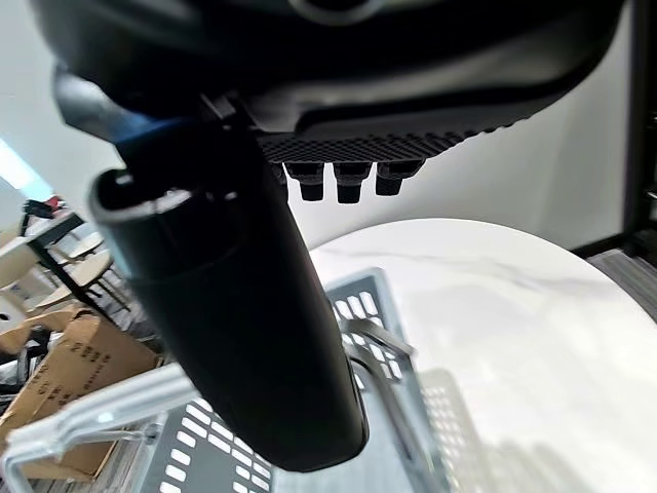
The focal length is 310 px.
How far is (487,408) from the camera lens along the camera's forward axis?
1.230 ft

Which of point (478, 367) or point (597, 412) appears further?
point (478, 367)

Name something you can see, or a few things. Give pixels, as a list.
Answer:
- basket handle [93, 416]

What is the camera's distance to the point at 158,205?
0.048m

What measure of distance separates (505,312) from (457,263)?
13.7 centimetres

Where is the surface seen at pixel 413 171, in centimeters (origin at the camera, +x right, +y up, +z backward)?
(3.0, 3.0, -10.8)

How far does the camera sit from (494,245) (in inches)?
22.06

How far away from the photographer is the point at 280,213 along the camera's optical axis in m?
0.062

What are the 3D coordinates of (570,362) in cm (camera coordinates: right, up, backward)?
(28.6, -12.4, -36.6)

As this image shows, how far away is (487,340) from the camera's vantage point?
0.438m

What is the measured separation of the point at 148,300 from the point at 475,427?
0.419 metres

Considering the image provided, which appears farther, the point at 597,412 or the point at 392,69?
the point at 597,412

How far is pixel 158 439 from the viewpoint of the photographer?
0.940 feet

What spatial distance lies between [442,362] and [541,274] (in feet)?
0.666

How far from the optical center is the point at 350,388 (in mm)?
85

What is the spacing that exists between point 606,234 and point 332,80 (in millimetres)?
1040

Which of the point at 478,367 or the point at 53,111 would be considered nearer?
the point at 478,367

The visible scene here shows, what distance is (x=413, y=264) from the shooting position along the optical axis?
0.626m
